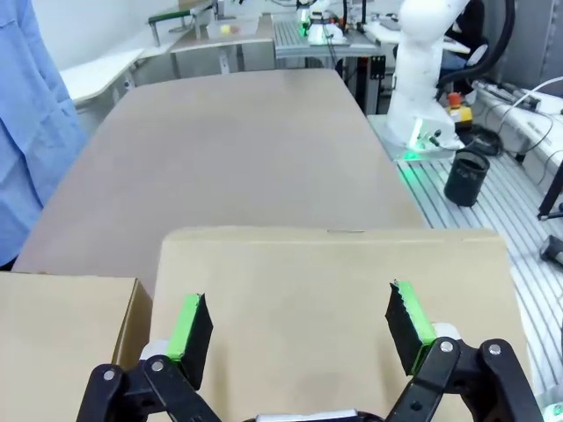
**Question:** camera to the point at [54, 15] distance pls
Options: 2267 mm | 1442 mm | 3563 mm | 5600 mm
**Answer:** 1442 mm

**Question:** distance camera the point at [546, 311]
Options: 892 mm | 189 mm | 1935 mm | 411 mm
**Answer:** 411 mm

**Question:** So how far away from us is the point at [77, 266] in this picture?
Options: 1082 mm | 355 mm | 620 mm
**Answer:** 355 mm

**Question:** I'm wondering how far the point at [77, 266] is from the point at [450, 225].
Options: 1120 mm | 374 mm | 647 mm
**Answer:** 647 mm

